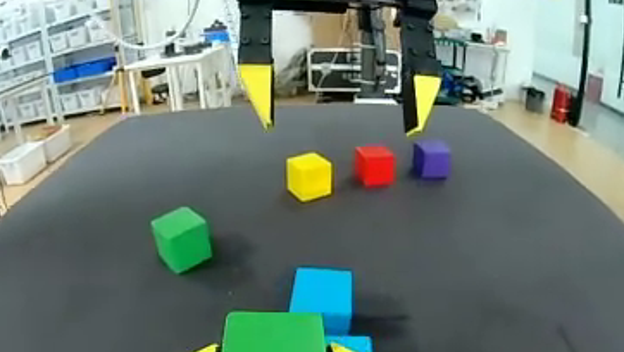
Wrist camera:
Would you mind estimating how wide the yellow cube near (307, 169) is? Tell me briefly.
In reality, the yellow cube near (307, 169) is 4.0 centimeters wide.
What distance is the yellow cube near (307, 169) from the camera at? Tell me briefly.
The yellow cube near (307, 169) appears at a camera distance of 31.0 centimeters.
